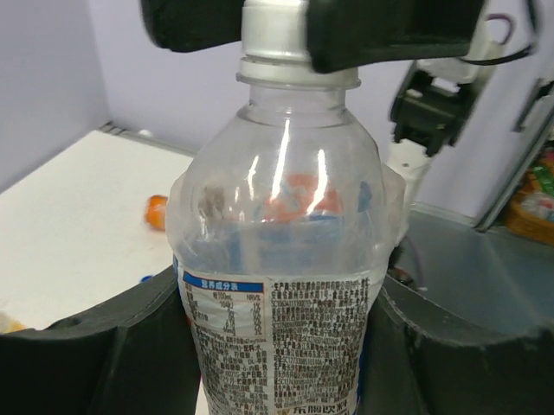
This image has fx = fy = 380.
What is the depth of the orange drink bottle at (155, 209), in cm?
74.8
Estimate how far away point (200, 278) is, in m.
0.09
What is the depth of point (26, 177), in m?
0.83
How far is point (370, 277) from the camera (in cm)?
9.2
